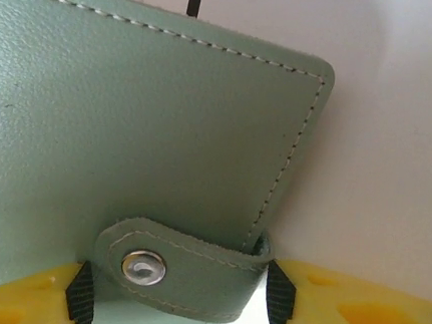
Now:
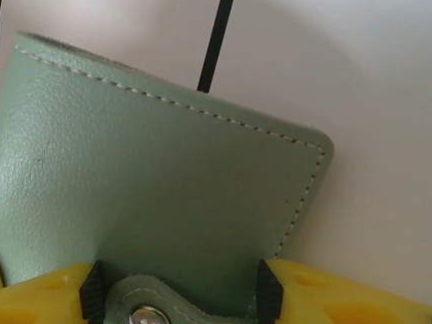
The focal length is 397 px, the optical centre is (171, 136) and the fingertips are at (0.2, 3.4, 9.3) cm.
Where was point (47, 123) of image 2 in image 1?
[13, 61]
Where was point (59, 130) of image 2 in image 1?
[29, 69]
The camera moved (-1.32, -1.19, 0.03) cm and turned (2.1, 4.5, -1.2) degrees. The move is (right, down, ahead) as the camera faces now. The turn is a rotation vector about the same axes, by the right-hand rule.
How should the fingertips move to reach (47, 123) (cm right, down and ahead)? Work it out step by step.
Match in image 1: (13, 61)
Lens distortion: small
Corrected for the turn = (13, 61) rotated by (-2.1, -4.5, 1.2) degrees = (-22, 70)
Disparity in x = -22 - 47 = -69 px
Pixels from centre = -22 - 171 = -193 px
Depth = (focal length * move right - pixels from centre * move ahead) / disparity = (397 * (-1.32) - (-193) * 0.03) / (-69) = (-524.04 - (-5.79)) / (-69) = -518.25 / (-69) = 7.5 cm
Right of the camera = (x - centre x) * depth / focal length = (47 - 171) * 7.5 / 397 = -2.3 cm
Down from the camera = (y - centre y) * depth / focal length = (123 - 136) * 7.5 / 397 = -0.2 cm
Offset = (right, down, depth) - fingertips = (-2.3, -0.2, 7.5) - (0.2, 3.4, 9.3) = (-2.5, -3.6, -1.8) cm
Would the fingertips close on that exact spot? no
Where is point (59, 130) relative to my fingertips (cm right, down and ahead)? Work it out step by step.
Match in image 1: (29, 69)
Lens distortion: small
Corrected for the turn = (29, 69) rotated by (-2.1, -4.5, 1.2) degrees = (-5, 79)
Disparity in x = -5 - 59 = -64 px
Pixels from centre = -5 - 171 = -176 px
Depth = (focal length * move right - pixels from centre * move ahead) / disparity = (397 * (-1.32) - (-176) * 0.03) / (-64) = (-524.04 - (-5.28)) / (-64) = -518.76 / (-64) = 8.1 cm
Right of the camera = (x - centre x) * depth / focal length = (59 - 171) * 8.1 / 397 = -2.3 cm
Down from the camera = (y - centre y) * depth / focal length = (130 - 136) * 8.1 / 397 = -0.1 cm
Offset = (right, down, depth) - fingertips = (-2.3, -0.1, 8.1) - (0.2, 3.4, 9.3) = (-2.5, -3.5, -1.2) cm
Would the fingertips close on that exact spot? no
